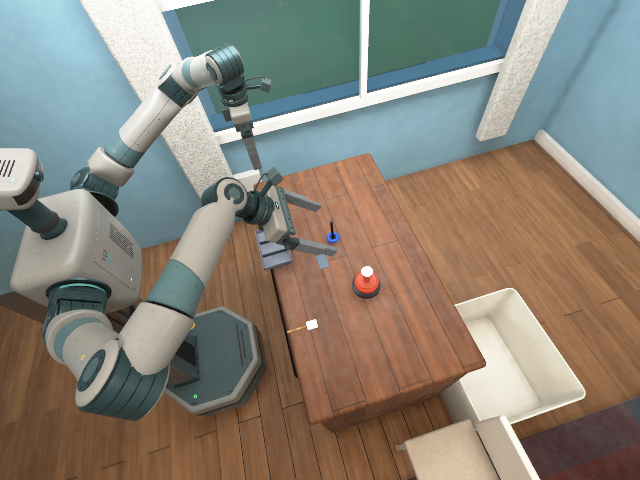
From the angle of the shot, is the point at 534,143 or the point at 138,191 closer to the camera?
the point at 138,191

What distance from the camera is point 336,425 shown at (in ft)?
4.883

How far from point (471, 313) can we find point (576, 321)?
0.695 metres

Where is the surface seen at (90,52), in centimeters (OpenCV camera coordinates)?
(-104.6, -85.4, 149.2)

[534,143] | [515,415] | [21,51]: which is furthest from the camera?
[534,143]

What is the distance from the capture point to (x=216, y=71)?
741 millimetres

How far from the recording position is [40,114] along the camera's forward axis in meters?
1.639

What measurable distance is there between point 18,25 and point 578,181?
139.64 inches

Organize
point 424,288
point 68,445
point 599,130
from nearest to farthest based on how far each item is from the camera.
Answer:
1. point 424,288
2. point 68,445
3. point 599,130

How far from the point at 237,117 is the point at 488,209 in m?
2.290

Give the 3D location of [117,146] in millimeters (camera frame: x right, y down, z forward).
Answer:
(-623, -288, 1006)

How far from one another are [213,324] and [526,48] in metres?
2.483

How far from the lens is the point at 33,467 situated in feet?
6.074

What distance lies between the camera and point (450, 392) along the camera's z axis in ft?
5.525

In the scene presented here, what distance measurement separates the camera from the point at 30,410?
2.023 m

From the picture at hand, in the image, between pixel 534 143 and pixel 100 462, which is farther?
pixel 534 143

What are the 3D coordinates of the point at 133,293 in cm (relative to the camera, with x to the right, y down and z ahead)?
(-57.4, 16.5, 100.8)

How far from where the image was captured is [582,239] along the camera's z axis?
2.321 m

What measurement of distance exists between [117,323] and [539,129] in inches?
131.54

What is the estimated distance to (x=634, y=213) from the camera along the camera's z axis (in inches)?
90.10

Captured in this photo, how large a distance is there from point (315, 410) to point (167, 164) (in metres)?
1.714

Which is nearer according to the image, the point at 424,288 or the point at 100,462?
the point at 424,288

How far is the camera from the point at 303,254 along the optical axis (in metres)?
1.465
